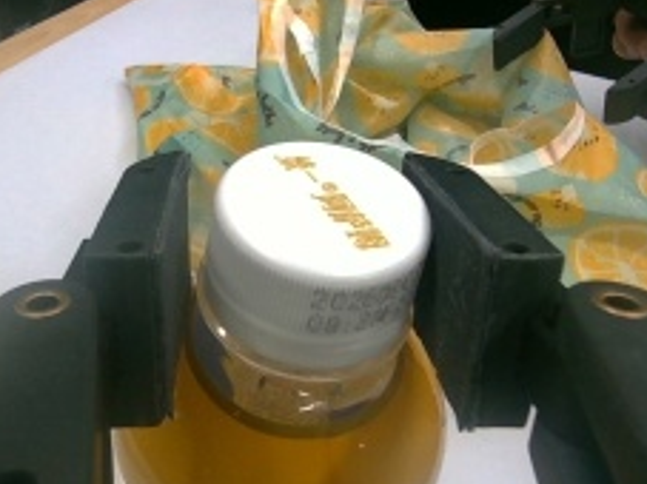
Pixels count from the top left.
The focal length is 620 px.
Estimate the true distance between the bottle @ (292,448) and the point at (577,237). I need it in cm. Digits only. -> 21.1
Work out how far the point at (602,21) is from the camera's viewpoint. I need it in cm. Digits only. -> 39.7
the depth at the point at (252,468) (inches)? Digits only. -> 3.6
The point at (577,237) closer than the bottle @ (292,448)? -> No.
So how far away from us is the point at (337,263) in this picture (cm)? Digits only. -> 8.0
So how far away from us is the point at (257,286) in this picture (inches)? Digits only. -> 3.2
